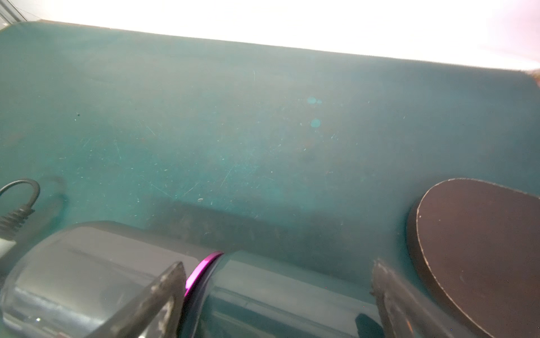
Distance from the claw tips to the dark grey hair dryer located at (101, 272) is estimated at 0.11 metres.
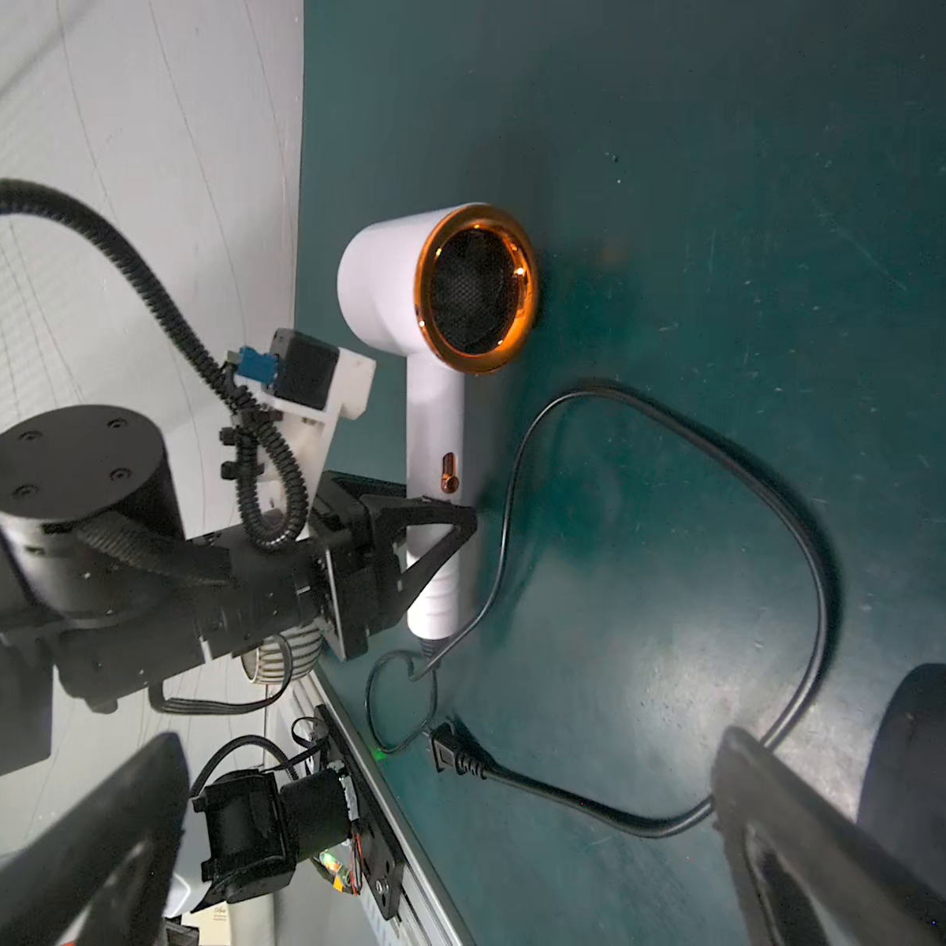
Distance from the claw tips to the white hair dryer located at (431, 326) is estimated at 0.18 metres.
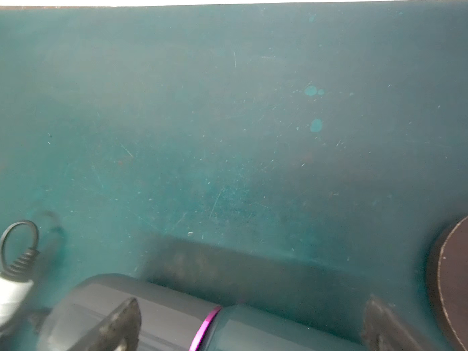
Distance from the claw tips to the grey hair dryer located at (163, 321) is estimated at 0.09 metres.
